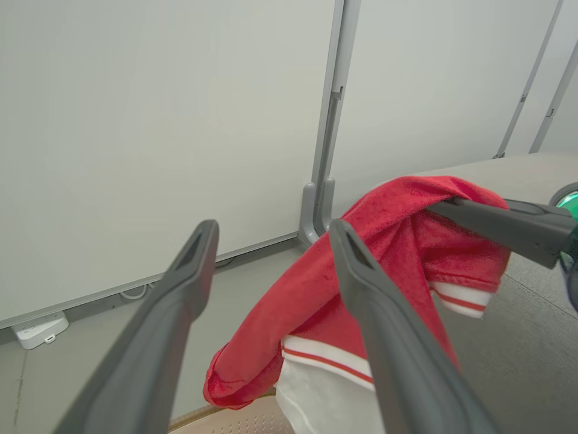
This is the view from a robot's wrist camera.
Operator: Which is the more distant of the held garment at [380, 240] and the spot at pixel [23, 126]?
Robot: the spot at pixel [23, 126]
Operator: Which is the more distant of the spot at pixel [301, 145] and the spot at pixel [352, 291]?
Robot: the spot at pixel [301, 145]
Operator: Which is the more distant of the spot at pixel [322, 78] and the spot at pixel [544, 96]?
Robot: the spot at pixel [544, 96]
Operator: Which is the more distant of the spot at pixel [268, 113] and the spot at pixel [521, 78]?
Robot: the spot at pixel [521, 78]
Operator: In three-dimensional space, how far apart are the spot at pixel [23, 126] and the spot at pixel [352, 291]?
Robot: 59.5 cm
